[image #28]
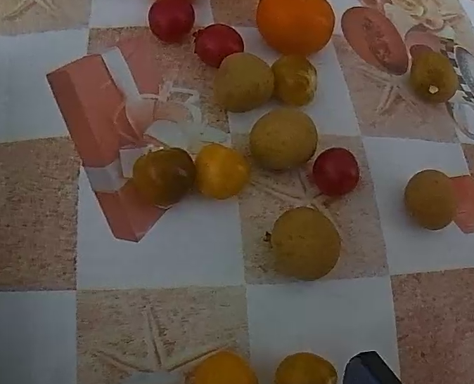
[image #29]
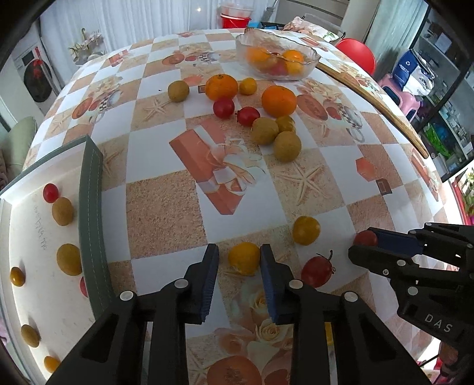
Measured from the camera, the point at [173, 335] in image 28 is 149mm away.
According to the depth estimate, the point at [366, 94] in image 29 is 226mm from the camera.
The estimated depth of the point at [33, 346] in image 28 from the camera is 137mm.
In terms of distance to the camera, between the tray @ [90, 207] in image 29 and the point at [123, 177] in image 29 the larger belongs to the point at [123, 177] in image 29.
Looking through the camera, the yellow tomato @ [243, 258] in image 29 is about 112mm away.
